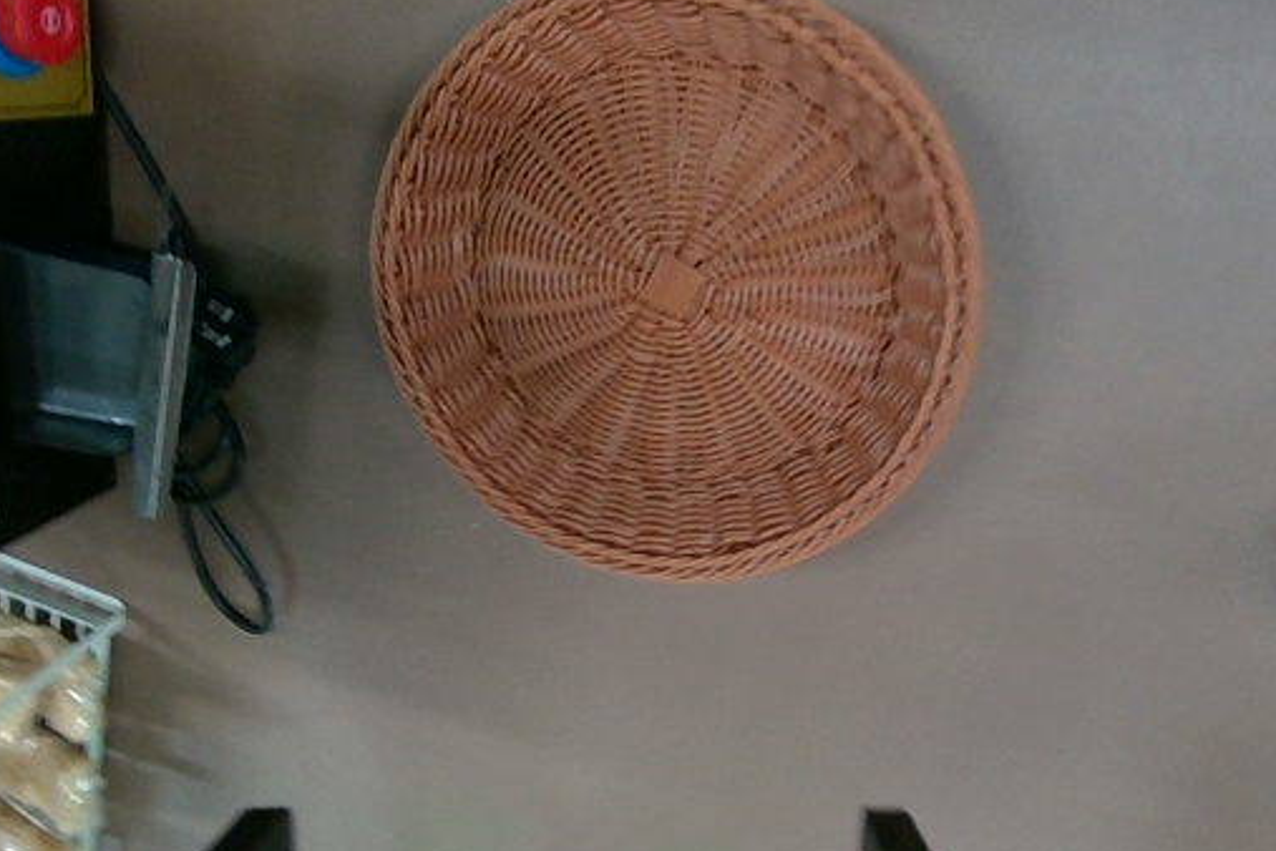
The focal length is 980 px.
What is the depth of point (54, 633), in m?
0.659
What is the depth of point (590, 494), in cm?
53.6
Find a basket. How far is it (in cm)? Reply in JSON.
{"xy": [678, 255], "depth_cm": 49.1}
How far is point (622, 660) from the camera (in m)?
0.609
